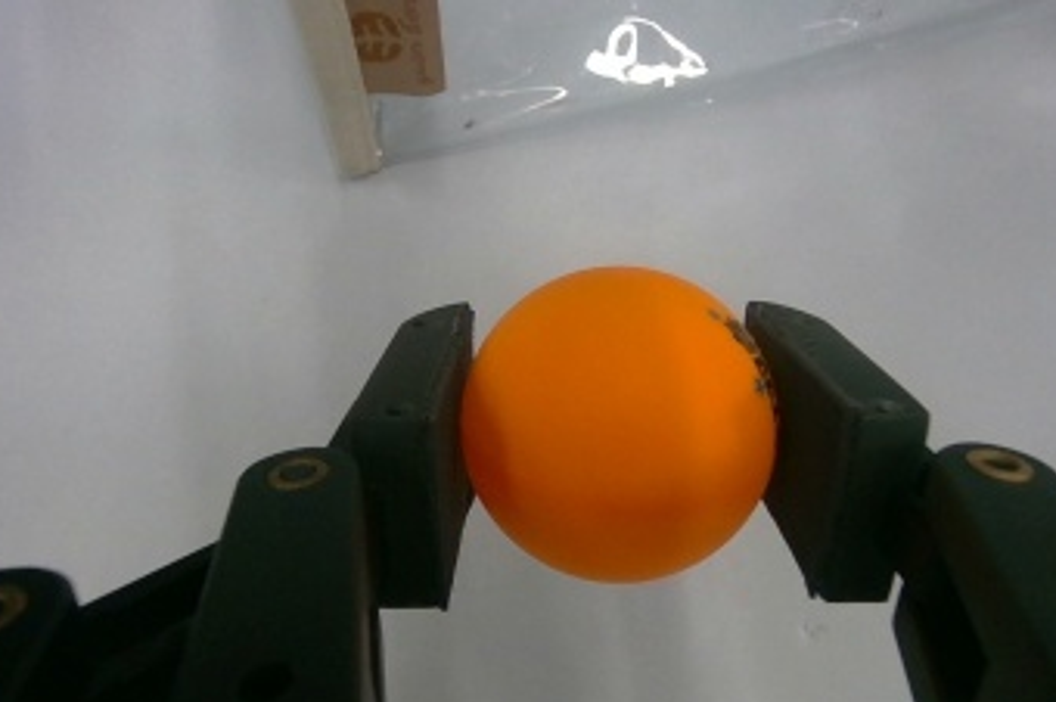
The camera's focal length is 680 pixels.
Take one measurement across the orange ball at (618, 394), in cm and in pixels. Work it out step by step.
True span: about 4.1 cm
Opposite edges: (618, 268), (618, 579)
Span in pixels = 579 - 268 = 311 px
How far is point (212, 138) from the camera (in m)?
0.181
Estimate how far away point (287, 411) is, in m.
0.167
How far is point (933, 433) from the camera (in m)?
0.159
